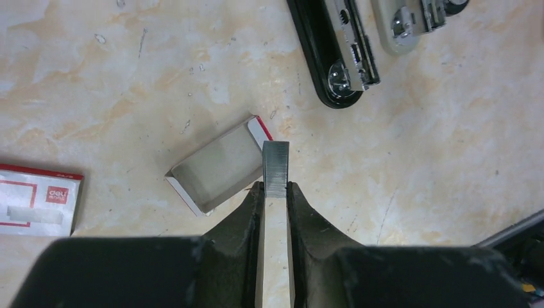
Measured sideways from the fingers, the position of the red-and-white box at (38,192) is 137mm to the left.
